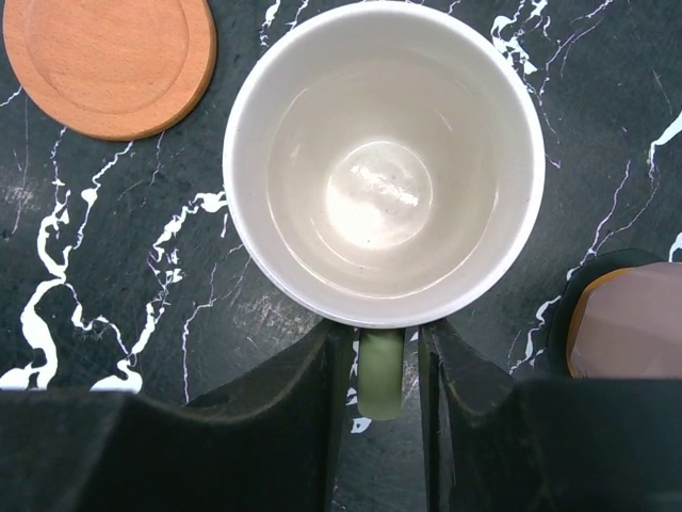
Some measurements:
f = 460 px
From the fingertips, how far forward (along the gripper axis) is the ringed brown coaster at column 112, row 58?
12.0 centimetres
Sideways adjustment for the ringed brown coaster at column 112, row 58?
Left: 12.3 centimetres
